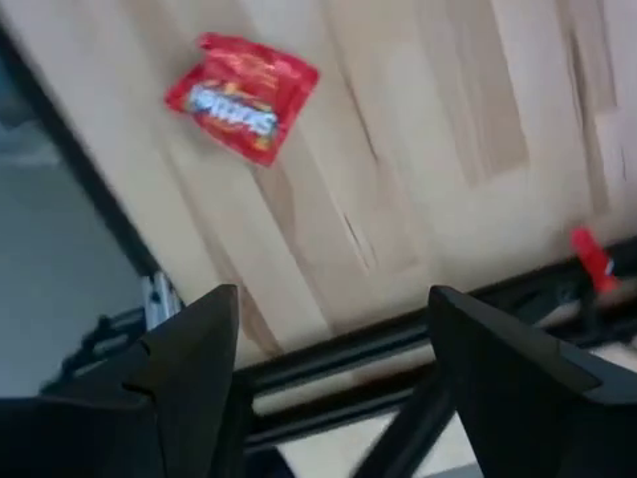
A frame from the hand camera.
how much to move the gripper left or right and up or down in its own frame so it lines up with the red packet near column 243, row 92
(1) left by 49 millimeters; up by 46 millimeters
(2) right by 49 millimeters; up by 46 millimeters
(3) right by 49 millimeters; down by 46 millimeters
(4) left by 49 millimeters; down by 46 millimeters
1
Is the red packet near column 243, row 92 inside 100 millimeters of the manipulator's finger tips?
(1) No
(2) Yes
1
